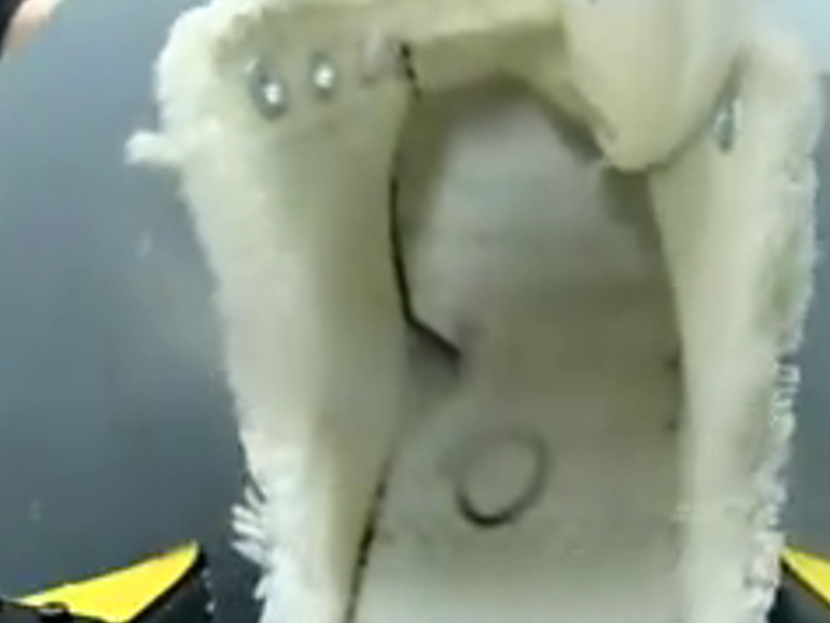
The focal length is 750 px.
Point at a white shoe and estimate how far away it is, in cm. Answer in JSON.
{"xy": [499, 159], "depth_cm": 23.9}
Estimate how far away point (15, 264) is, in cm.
20.2
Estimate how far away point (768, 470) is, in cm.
9.5
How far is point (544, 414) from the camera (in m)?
0.167
